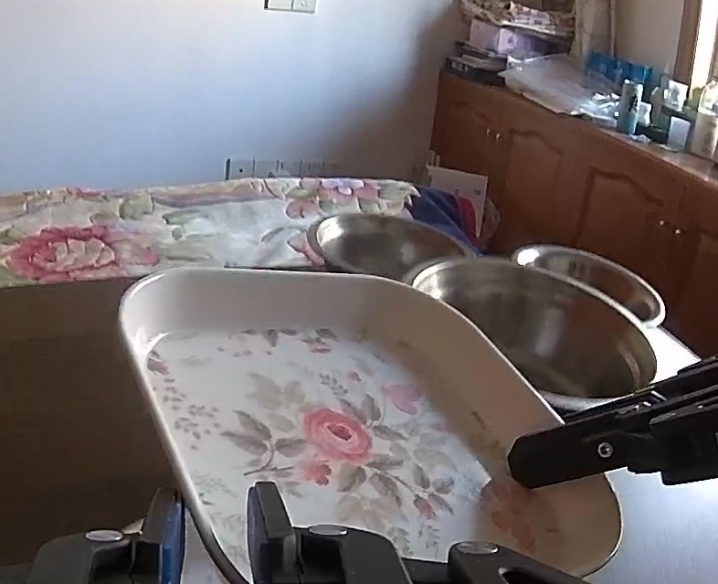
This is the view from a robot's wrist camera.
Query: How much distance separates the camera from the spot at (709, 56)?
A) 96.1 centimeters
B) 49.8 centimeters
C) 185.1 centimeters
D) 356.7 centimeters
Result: C
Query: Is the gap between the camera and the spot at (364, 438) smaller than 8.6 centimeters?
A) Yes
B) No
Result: B
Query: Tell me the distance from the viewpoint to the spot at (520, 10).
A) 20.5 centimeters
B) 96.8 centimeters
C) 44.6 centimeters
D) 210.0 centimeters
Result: D
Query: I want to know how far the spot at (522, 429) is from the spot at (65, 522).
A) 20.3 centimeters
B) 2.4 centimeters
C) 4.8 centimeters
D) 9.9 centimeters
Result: A
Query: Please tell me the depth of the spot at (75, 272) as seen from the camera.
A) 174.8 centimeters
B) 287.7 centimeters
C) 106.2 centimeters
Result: C
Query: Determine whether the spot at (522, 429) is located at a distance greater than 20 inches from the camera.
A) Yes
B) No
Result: B
